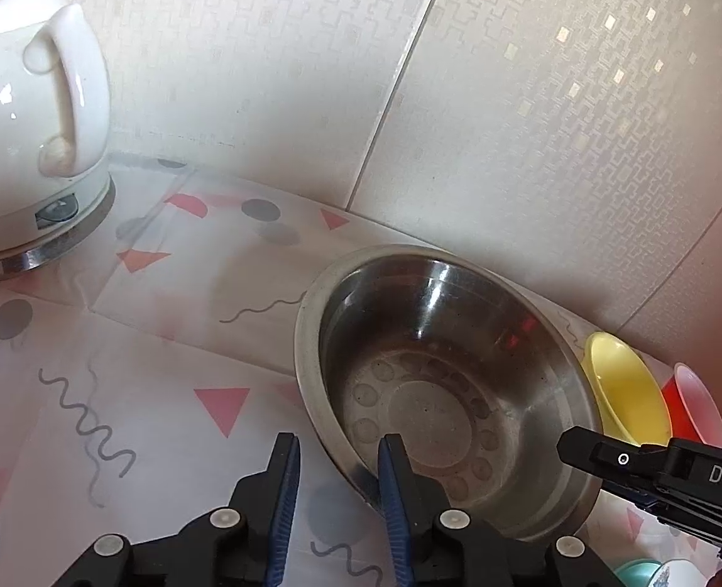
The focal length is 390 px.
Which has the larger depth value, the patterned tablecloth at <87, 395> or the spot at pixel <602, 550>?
The spot at pixel <602, 550>

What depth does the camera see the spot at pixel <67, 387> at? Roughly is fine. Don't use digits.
One hundred forty-one millimetres

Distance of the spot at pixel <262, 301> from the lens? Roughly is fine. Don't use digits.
Two hundred twenty-four millimetres

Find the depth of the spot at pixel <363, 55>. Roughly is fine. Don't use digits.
Two hundred forty-eight millimetres

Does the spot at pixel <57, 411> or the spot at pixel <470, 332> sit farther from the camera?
The spot at pixel <470, 332>

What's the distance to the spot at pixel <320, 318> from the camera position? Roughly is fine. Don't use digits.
One hundred fifty-six millimetres

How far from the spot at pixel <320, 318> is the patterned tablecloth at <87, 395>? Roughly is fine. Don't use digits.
One hundred seventeen millimetres

